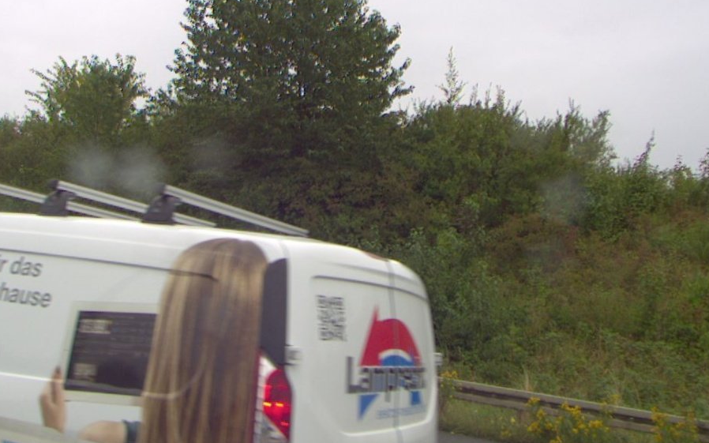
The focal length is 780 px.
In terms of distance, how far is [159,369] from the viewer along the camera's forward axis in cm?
256

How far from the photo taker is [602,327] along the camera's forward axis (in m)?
16.9

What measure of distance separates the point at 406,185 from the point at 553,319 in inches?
227

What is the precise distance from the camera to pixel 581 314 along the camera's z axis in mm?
17517

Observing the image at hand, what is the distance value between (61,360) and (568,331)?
51.8 feet

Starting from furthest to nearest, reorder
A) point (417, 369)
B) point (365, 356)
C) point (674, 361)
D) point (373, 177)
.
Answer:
point (373, 177), point (674, 361), point (417, 369), point (365, 356)

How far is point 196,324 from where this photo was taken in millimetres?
2549

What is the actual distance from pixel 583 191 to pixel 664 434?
1188cm

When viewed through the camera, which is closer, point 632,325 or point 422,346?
point 422,346

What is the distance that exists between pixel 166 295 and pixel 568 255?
18.0 m

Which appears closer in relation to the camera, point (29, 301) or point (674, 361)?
point (29, 301)

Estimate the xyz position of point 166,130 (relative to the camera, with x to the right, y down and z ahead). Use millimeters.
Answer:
(-6079, -2819, 25038)

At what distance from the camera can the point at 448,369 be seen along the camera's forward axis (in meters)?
3.10

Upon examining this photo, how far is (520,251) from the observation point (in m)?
20.8

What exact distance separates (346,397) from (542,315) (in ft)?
52.7

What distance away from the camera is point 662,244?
20217mm

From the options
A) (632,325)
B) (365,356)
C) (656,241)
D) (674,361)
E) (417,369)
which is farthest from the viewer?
(656,241)

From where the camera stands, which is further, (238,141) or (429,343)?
(238,141)

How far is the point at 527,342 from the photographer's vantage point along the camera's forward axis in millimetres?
16867

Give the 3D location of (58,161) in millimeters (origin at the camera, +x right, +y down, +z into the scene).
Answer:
(-10548, -2082, 27078)

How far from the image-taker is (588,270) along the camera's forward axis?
758 inches

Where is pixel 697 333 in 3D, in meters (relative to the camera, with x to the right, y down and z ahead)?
(6.72, 2.18, 16.15)

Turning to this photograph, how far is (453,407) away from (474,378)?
0.48m
